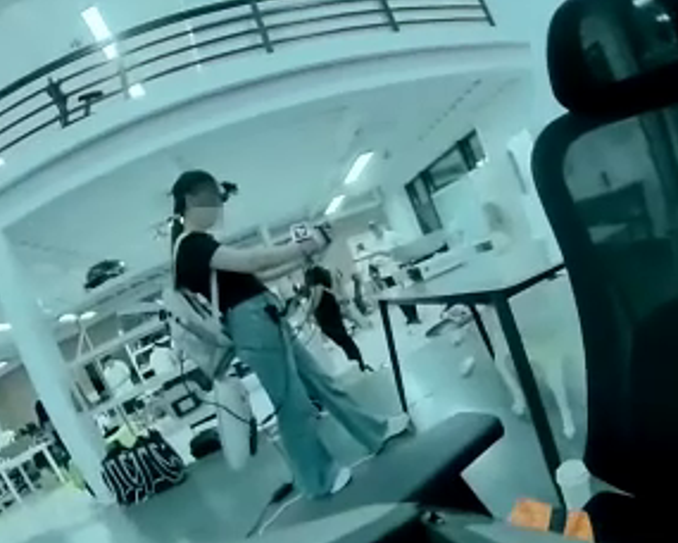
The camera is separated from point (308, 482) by 139 cm.
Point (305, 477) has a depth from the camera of 139 cm.
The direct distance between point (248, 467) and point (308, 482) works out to 83 cm.
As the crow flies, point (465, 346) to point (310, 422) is 146 cm.
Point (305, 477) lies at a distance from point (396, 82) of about 286 cm.
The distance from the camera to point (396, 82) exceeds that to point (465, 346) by 39 cm.
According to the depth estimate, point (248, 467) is 203 cm from the camera.
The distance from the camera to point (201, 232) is 133 cm.
